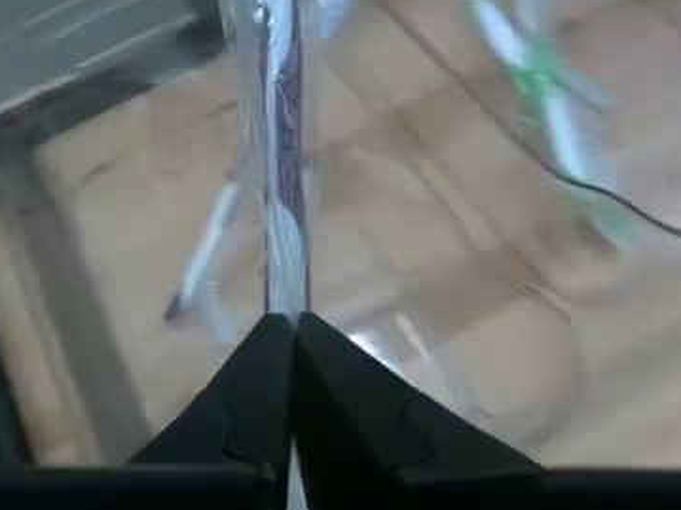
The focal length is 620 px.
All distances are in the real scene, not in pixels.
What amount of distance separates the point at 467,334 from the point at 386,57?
0.582 ft

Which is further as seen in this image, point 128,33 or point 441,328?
point 128,33

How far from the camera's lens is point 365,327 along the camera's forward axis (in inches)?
12.60

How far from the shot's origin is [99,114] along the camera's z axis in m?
0.372

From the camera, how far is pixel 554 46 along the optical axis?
15.09 inches

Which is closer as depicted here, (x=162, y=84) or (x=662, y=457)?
(x=662, y=457)

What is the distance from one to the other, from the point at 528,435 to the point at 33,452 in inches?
9.47

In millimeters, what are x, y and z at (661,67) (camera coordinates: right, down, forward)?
(180, -108, 378)

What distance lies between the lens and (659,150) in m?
0.357

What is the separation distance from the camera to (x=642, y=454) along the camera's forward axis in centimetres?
29.9

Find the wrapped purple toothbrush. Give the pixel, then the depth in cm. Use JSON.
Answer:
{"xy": [281, 289], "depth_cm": 10.7}

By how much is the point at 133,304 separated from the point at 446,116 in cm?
20.8

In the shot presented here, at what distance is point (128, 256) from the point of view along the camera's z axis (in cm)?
33.6

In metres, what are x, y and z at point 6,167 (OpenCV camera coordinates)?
(-0.198, -0.052, 0.337)

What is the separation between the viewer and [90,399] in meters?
0.305

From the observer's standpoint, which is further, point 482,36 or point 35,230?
point 482,36

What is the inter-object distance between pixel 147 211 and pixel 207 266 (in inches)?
2.21

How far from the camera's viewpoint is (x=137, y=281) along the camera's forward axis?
0.330 meters
